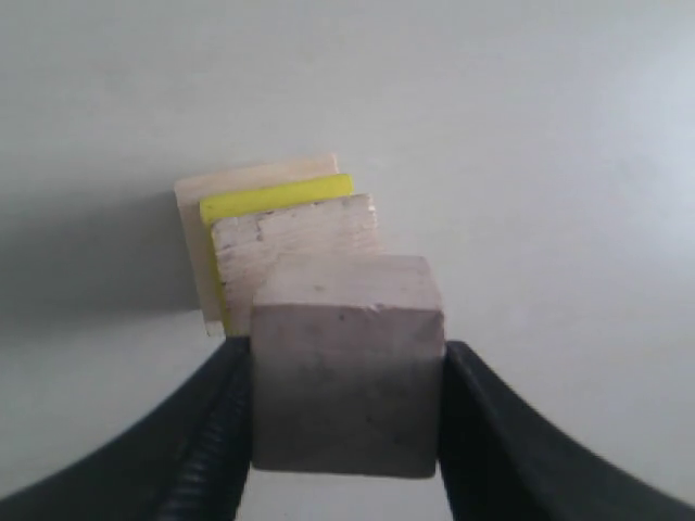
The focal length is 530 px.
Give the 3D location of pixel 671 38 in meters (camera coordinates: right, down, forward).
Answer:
(0.244, -0.148, 0.404)

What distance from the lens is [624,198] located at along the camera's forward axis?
401 mm

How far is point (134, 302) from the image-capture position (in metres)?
0.328

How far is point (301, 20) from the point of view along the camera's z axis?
0.344m

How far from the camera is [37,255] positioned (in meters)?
0.316

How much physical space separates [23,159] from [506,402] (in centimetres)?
31.8

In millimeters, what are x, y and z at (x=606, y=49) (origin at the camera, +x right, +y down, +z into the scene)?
(189, -136, 392)

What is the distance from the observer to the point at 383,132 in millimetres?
358

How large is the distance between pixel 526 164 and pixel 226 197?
25.1cm

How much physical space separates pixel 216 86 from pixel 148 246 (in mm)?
108

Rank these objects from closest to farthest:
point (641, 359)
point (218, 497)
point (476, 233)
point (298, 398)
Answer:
point (218, 497), point (298, 398), point (476, 233), point (641, 359)

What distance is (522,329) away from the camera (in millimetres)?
387

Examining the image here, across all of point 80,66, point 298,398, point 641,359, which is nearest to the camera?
point 298,398

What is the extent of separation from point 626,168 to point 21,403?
433 mm

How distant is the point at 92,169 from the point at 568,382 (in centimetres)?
35.5

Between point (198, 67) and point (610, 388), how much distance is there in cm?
36.8

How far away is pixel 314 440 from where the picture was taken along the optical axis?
0.076m

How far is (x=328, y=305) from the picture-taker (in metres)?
0.104

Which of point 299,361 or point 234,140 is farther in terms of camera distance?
point 234,140

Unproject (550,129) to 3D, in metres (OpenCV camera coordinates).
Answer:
(0.146, -0.077, 0.385)

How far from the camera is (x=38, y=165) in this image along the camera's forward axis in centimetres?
31.4

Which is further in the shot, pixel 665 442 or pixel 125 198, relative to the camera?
pixel 665 442

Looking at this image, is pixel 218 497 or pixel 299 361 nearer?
pixel 218 497
